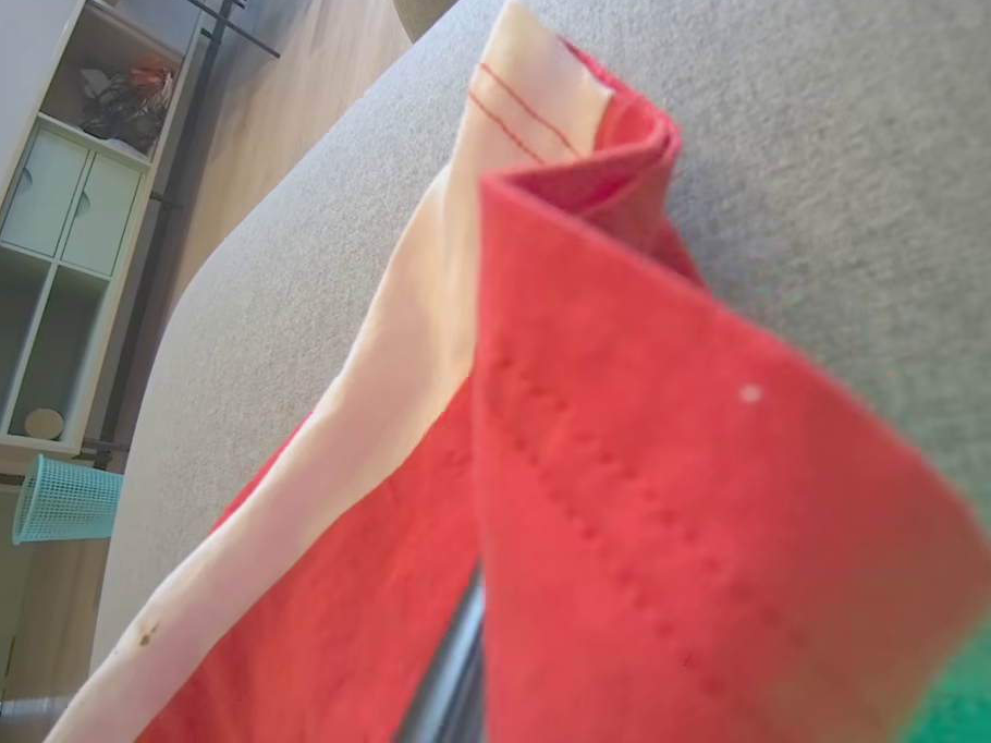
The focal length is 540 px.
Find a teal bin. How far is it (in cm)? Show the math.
Pixel: (66, 497)
Edge pixels: (59, 541), (75, 463)
Size in pixels = √((75 - 59)² + (541 - 463)²) = 80 px
Physical size ≈ 21.5 cm
Distance from the camera = focal length × physical size / size in pixels = 540 × 21.5 / 80 = 145.1 cm
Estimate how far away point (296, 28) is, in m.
1.68
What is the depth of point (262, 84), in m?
1.75
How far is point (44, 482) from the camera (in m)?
1.37
